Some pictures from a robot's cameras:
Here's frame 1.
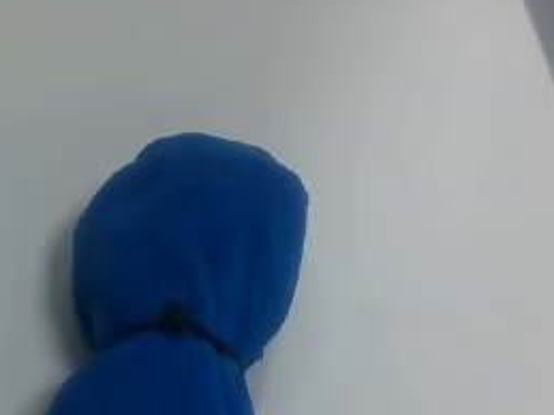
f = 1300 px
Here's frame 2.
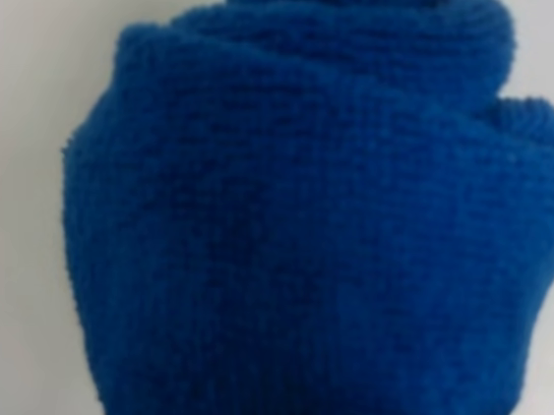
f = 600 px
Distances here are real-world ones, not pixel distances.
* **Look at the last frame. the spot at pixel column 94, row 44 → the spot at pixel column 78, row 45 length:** 0.009 m.
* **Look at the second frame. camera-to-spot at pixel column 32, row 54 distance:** 0.379 m.
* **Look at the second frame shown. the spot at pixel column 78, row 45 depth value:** 0.377 m.
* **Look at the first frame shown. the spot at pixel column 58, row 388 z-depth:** 0.423 m.
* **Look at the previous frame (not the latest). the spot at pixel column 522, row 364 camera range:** 0.461 m.
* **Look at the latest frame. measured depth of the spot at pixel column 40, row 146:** 0.374 m.
